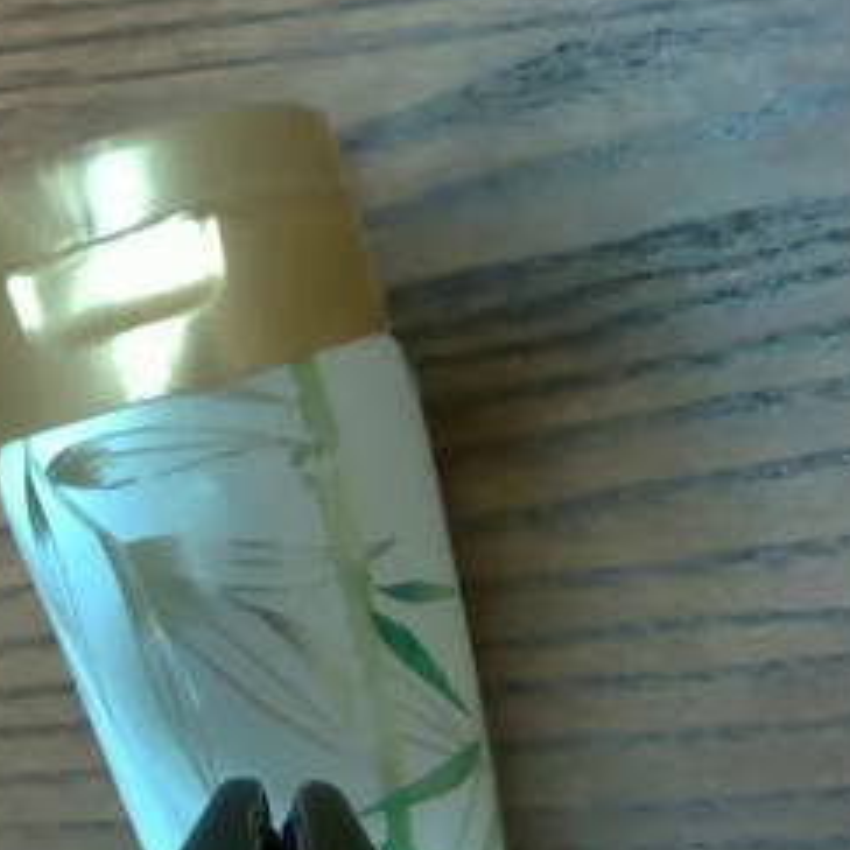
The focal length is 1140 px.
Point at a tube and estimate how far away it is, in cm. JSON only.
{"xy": [194, 386], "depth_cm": 10.8}
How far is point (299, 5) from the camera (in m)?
0.149
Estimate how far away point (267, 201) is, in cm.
10.8
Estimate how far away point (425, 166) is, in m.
0.147
